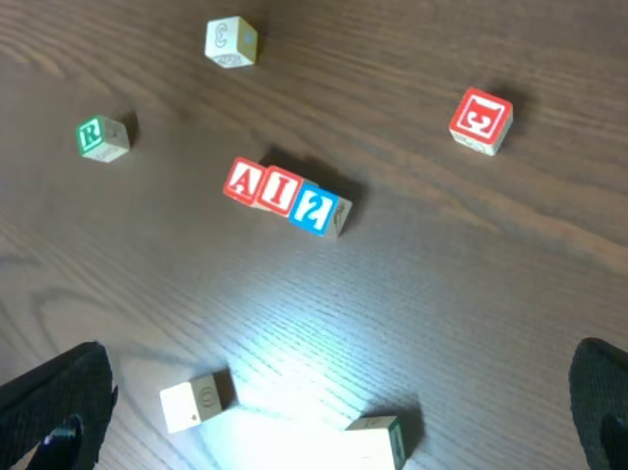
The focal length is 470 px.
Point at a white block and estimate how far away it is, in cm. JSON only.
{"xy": [190, 402], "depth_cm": 34.7}
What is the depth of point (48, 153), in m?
0.476
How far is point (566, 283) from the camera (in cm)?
29.1
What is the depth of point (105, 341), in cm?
42.0
